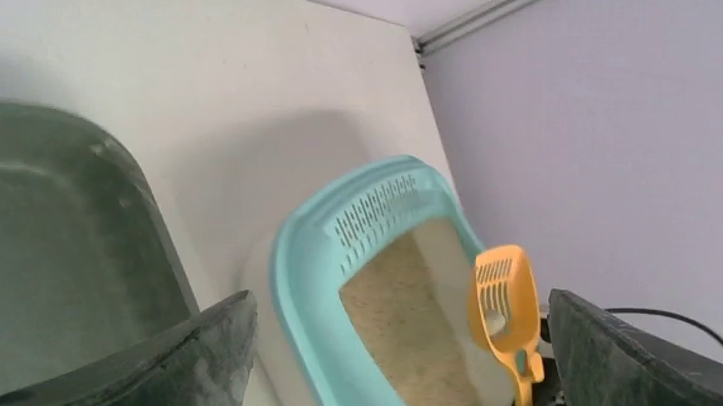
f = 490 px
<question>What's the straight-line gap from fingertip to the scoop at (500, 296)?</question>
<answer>38.4cm</answer>
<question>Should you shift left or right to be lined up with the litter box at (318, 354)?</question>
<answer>left</answer>
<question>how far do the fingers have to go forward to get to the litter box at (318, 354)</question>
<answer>10.5cm</answer>
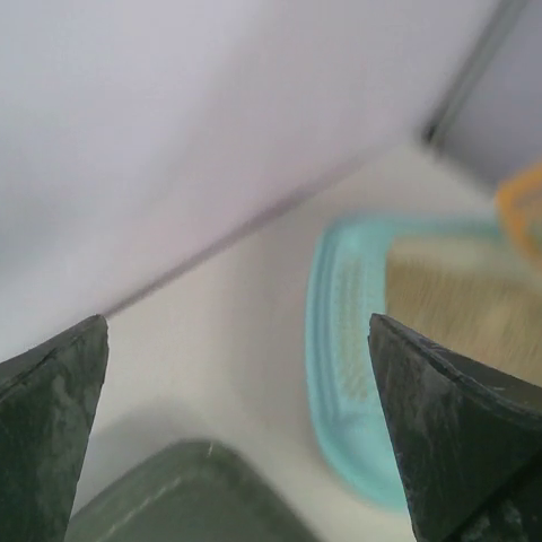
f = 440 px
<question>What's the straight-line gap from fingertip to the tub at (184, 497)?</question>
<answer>34.2cm</answer>
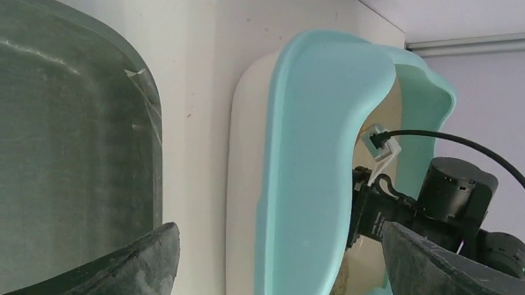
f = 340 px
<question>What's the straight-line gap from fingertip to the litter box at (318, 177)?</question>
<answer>17.0cm</answer>
